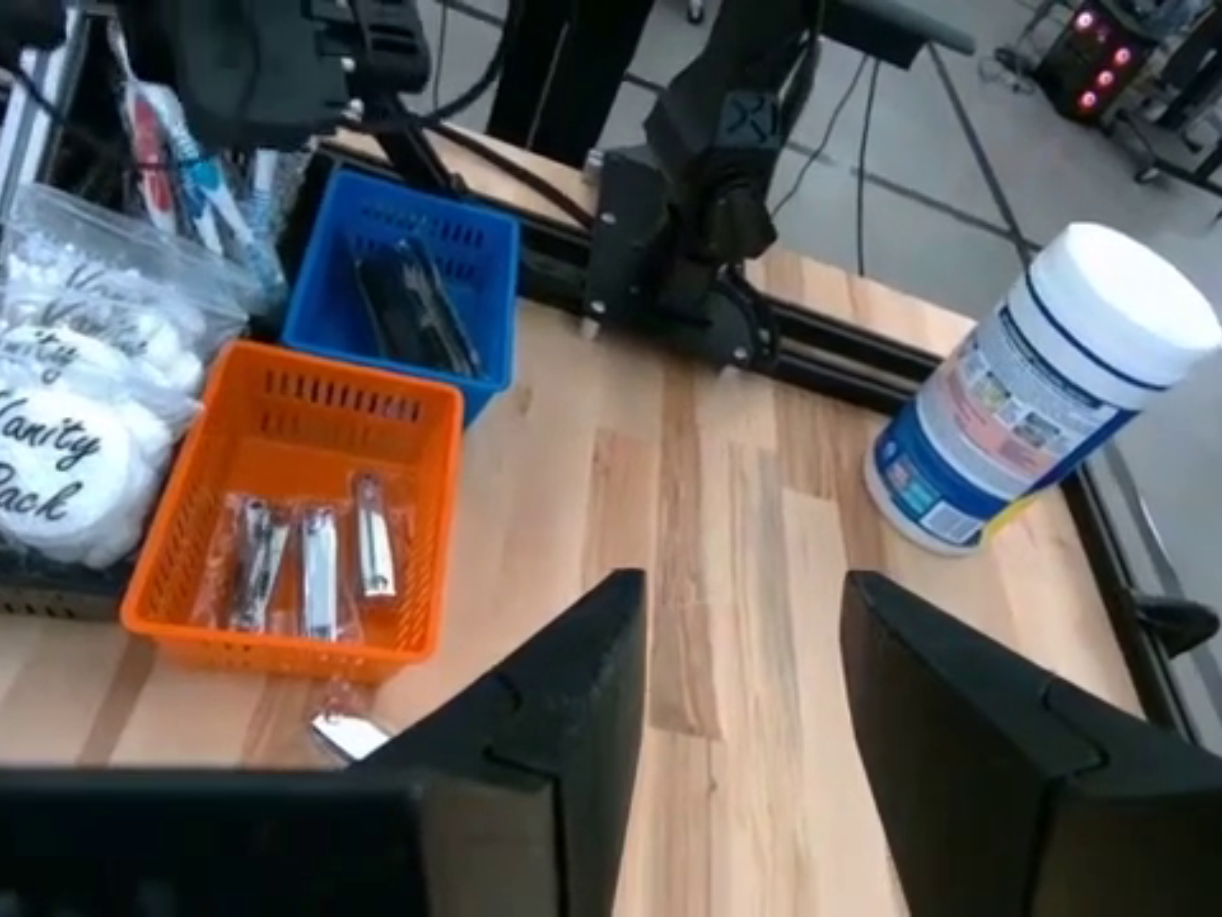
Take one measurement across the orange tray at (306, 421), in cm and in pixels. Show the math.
Physical size ≈ 11.2 cm
Edges: (166, 492), (445, 548)
Apparent size = √((445 − 166)² + (548 − 492)²) = 285 px
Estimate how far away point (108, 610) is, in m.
0.332
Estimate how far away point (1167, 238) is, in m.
3.806
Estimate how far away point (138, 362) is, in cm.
35.0
